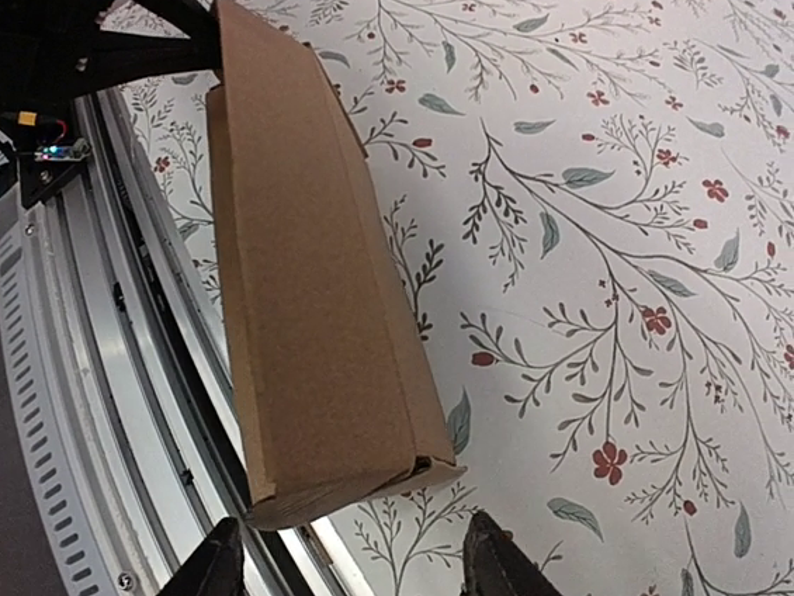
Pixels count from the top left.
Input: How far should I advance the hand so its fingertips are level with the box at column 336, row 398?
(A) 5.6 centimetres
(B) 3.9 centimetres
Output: B
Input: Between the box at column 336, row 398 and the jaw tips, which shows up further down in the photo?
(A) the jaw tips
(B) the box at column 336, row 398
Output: A
